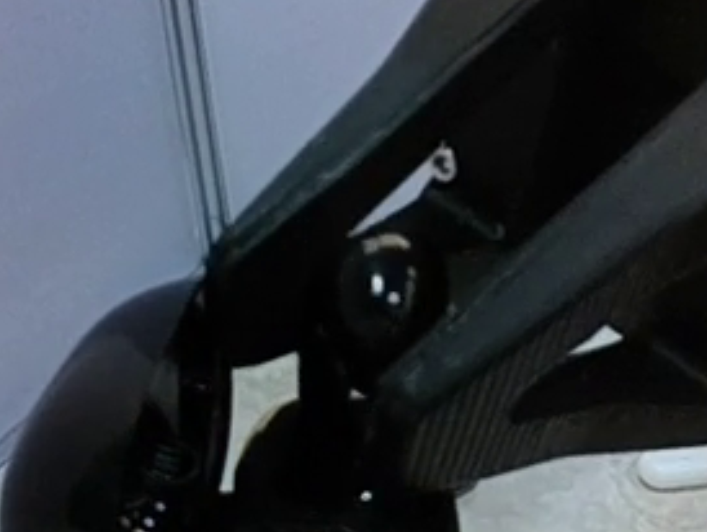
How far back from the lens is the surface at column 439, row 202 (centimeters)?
14.6
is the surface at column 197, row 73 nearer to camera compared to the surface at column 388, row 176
no
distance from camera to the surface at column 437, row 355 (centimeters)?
8.1
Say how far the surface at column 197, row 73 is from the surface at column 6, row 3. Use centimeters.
30.8
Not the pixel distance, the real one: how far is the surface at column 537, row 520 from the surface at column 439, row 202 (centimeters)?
51.0
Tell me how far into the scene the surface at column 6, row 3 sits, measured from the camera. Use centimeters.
71.1
